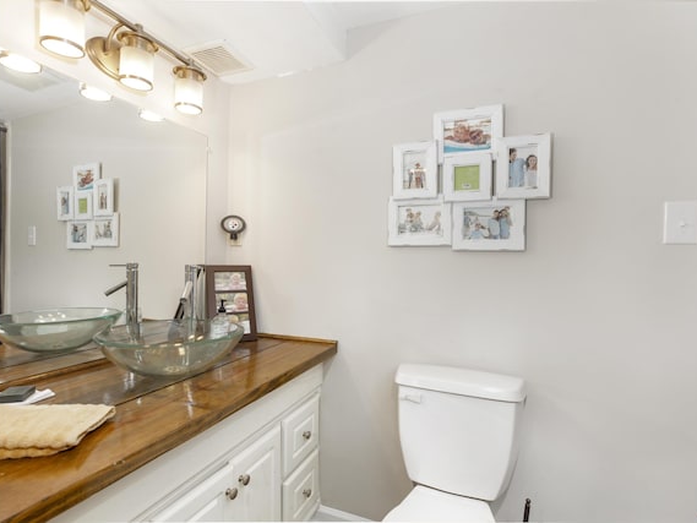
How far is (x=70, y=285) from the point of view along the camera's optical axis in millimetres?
1196

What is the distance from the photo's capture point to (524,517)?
4.25 feet

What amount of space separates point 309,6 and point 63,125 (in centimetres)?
96

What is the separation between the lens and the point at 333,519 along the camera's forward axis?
1.65 m

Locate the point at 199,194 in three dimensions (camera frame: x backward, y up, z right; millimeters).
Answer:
(-1747, 327, -723)

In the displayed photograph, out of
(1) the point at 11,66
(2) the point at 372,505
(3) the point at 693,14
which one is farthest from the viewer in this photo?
(2) the point at 372,505

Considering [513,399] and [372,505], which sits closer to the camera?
[513,399]

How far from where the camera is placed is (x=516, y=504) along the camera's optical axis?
1.40 metres

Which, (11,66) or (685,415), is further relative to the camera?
(685,415)

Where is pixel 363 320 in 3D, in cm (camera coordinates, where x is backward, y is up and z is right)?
(-163, -26, 7)

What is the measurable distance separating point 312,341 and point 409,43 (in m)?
1.39

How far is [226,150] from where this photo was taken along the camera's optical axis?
1.91 metres

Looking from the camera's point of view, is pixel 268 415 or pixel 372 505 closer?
pixel 268 415

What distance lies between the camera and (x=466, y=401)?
1292 millimetres

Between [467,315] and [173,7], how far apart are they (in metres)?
1.60

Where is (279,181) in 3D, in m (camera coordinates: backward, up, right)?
(-1.80, 0.40, -0.34)

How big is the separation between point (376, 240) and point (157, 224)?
94 cm

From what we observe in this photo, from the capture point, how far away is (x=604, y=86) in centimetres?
130

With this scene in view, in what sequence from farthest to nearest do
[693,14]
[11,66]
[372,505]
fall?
1. [372,505]
2. [693,14]
3. [11,66]

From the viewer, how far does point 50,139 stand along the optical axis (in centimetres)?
112

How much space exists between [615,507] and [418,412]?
739 millimetres

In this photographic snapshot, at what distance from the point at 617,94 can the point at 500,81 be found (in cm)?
39

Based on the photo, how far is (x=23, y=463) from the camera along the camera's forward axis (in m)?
0.69
